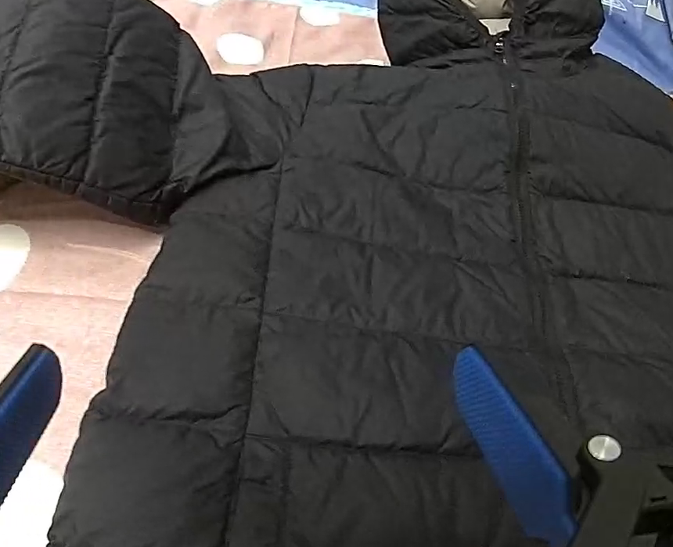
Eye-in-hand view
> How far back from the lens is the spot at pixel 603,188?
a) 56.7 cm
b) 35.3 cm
b
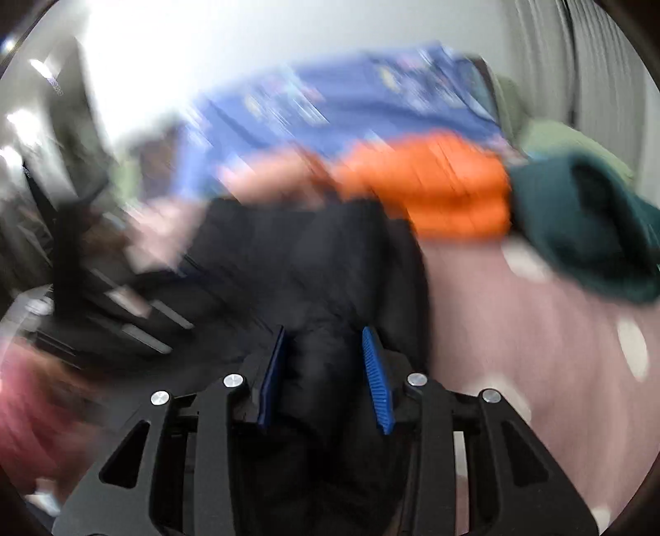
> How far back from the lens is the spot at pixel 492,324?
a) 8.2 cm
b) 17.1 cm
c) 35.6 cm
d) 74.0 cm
b
